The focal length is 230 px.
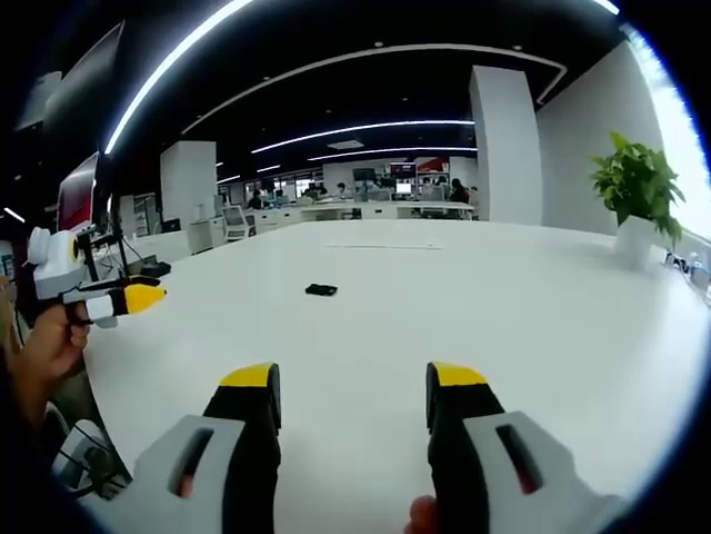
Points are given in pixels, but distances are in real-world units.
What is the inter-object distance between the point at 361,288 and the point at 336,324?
0.098m

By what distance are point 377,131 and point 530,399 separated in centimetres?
557.5

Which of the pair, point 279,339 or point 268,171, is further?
point 268,171

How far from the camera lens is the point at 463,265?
397 mm

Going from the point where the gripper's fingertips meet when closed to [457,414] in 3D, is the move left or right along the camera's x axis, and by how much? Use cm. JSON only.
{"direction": "right", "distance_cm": 2.3}

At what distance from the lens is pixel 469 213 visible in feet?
9.141

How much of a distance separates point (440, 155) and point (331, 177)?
264.0 cm

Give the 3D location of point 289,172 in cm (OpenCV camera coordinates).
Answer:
(-157.1, -225.9, 524.5)

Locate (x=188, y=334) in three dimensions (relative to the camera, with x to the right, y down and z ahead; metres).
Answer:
(-0.188, 0.077, 0.210)

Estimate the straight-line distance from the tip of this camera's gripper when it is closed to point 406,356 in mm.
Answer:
64

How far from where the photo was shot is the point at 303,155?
16.982ft

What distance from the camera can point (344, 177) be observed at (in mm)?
5283

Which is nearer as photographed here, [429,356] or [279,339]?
[429,356]

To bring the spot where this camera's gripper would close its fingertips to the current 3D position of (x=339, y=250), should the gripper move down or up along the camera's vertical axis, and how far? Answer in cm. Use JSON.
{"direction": "up", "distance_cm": 9.2}

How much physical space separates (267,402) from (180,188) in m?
4.969

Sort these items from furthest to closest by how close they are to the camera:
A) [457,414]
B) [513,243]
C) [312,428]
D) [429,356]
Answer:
[513,243], [429,356], [312,428], [457,414]

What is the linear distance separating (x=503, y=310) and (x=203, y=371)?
31.4cm

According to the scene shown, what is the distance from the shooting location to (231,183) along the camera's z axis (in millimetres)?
5254

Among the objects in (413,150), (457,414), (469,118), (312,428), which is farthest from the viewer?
(413,150)

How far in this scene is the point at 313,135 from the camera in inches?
180.58

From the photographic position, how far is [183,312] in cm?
26.3

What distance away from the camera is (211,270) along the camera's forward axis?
1.491ft

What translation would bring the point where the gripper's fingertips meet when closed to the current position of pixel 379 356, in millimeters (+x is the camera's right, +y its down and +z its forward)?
(9, 19, 55)

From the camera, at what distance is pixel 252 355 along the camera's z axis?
0.186 m

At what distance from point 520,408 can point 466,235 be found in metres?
0.667

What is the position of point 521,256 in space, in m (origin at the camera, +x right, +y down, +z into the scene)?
(0.376, -0.022, 0.432)

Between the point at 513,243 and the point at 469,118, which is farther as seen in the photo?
the point at 469,118
